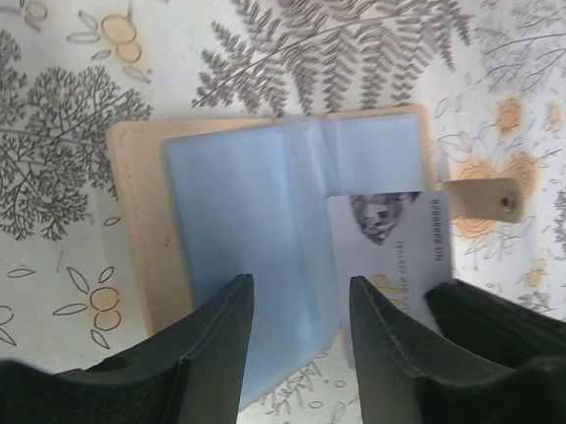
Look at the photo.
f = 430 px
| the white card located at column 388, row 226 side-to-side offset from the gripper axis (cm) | right: 3.5 |
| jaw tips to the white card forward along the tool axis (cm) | 3.0 |
